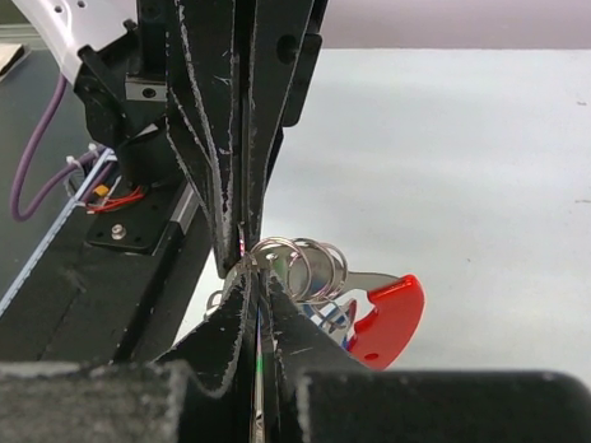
Query: Is point x=372, y=94 farther from the camera than point x=99, y=279?
Result: Yep.
Query: So how much further back is point x=538, y=147 than point x=74, y=358, then?
Result: Approximately 11.0 cm.
Query: which of point x=42, y=236 and point x=506, y=256 does the camera see from farther away
Result: Point x=42, y=236.
Query: Point x=317, y=264 is how far from the camera?
Result: Approximately 17.8 cm.
